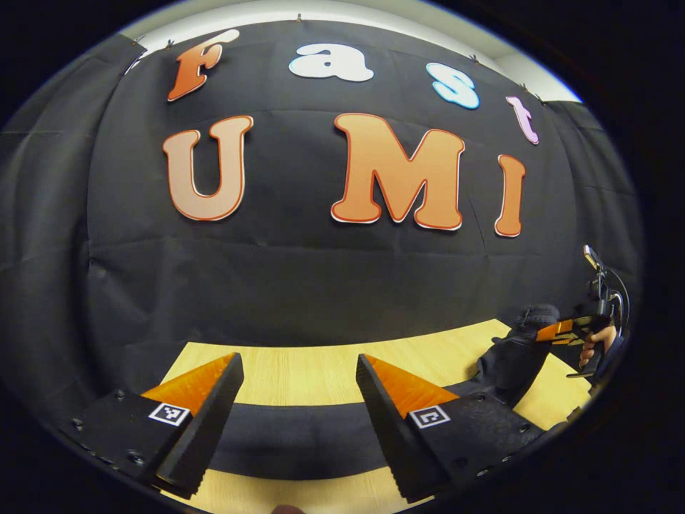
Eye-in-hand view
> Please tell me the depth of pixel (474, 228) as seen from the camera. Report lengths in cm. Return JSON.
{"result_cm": 61.2}
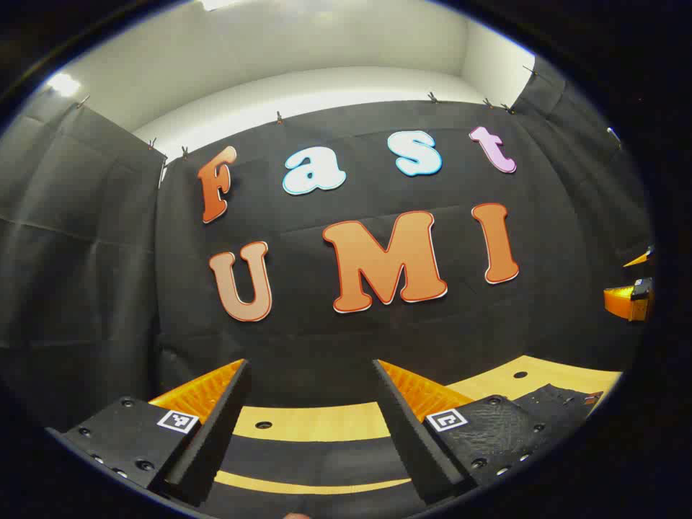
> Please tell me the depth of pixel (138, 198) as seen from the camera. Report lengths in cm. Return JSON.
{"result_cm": 78.5}
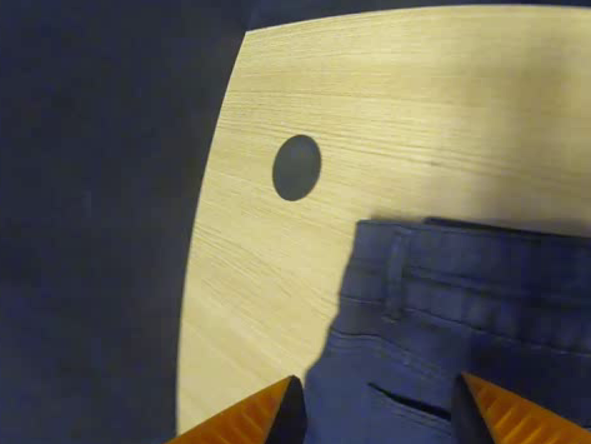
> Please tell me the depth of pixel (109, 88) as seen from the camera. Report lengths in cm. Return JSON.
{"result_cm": 32.2}
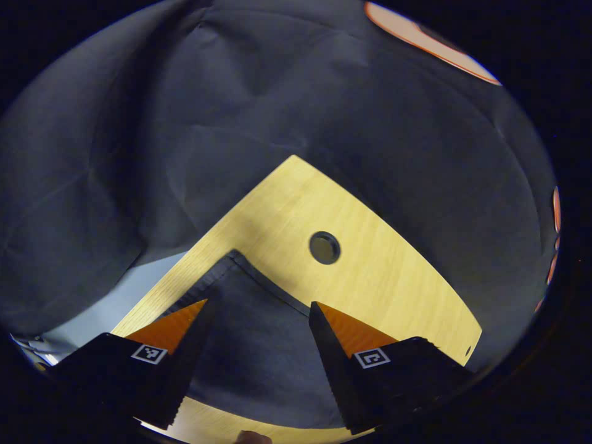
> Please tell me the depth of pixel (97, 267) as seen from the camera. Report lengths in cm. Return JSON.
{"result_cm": 42.2}
